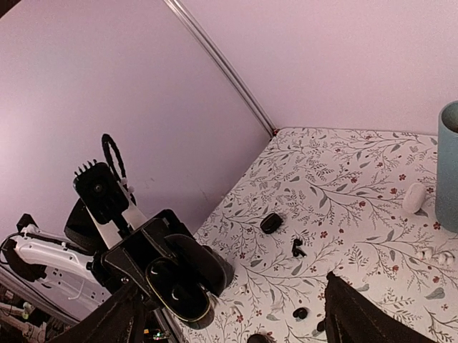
The tall matte blue cylindrical vase located at (442,200) within 50 cm of the fingers' ends? (yes/no)
=> Yes
The small white pebble-shaped case located at (416,194) within 56 cm of the fingers' ends? (yes/no)
=> Yes
